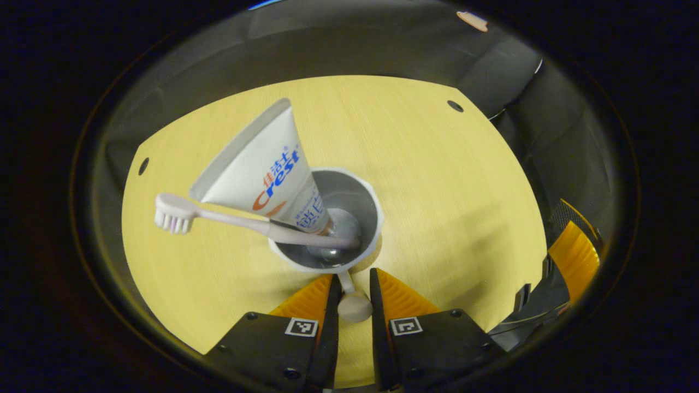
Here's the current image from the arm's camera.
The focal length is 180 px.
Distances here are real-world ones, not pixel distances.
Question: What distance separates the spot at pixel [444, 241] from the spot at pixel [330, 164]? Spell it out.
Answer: Twenty-three centimetres.

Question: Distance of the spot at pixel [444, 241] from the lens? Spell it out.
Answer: Twenty-four centimetres.

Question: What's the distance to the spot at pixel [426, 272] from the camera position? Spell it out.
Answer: Twenty-two centimetres.

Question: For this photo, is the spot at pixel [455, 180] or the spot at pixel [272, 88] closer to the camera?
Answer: The spot at pixel [455, 180].

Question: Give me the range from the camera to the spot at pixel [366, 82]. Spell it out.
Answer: Thirty-eight centimetres.

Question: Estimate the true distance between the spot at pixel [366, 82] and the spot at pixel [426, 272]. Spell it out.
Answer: Fifty-two centimetres.

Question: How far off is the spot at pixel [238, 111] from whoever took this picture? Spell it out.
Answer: Thirty-one centimetres.

